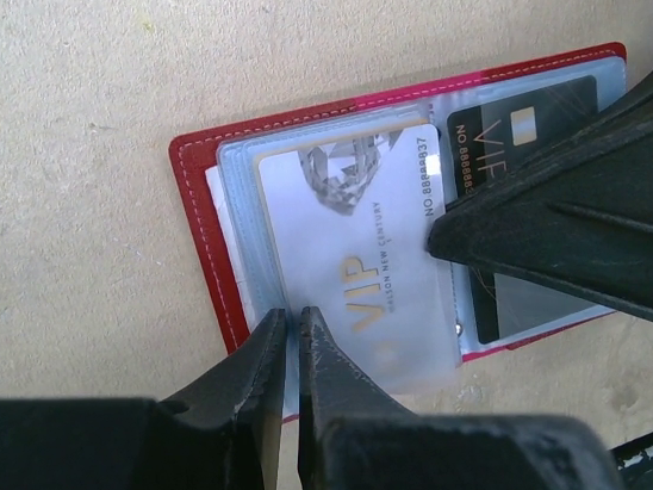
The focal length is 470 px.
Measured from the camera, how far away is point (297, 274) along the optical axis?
146 millimetres

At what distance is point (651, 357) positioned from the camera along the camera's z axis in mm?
203

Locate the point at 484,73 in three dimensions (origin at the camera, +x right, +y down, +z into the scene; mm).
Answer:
(54, -59, 159)

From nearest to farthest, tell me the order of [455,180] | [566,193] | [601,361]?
[566,193] < [455,180] < [601,361]

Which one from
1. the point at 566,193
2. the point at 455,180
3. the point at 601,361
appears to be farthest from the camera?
the point at 601,361

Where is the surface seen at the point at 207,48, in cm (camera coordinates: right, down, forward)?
(-3.6, -6.0, 13.9)

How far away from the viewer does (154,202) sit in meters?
0.144

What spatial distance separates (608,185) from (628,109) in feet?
0.079

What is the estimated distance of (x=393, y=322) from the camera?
0.511 feet

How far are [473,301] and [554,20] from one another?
10.3 cm

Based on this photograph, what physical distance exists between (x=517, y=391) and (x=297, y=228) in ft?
0.391

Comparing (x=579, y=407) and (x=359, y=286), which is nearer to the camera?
(x=359, y=286)

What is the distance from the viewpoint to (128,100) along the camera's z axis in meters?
0.136

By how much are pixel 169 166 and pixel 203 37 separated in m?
0.040

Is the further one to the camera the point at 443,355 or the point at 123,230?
the point at 443,355

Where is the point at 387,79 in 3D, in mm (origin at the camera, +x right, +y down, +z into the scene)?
(20, -55, 153)

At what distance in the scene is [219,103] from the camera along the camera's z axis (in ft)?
0.468

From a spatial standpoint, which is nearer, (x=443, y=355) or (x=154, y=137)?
(x=154, y=137)

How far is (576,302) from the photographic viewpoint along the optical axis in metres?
0.175

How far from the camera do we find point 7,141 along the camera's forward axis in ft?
0.430

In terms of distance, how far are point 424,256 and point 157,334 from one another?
91 mm

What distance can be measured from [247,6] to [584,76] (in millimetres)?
112

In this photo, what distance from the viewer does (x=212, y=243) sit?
146mm
